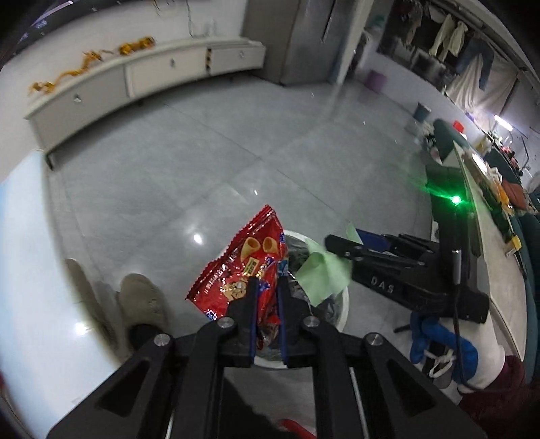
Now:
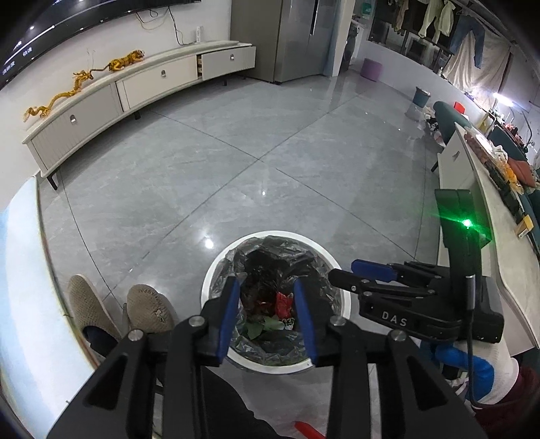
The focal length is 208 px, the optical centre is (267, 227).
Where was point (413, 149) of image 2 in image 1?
[409, 163]
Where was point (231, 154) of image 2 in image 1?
[233, 151]
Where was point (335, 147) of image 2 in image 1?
[335, 154]
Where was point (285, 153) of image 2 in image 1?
[286, 155]
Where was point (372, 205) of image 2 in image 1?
[366, 213]
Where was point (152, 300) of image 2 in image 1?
[147, 290]
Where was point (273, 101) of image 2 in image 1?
[278, 102]
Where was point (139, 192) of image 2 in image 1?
[138, 180]
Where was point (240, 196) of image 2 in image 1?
[240, 193]
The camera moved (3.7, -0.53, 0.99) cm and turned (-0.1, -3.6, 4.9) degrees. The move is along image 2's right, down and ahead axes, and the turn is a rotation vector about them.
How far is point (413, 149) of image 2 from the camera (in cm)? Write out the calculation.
Match in image 1: (409, 163)
Lens distortion: too large to triangulate
Estimated depth ~ 119.9 cm
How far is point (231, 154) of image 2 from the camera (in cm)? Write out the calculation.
Match in image 1: (233, 151)
Lens distortion: small
Without the rotation = (233, 151) rotated by (0.1, 3.6, -4.9) degrees = (240, 154)
Shift in x = 240 - 231 = 9 px, too small to triangulate
Estimated depth ~ 90.1 cm
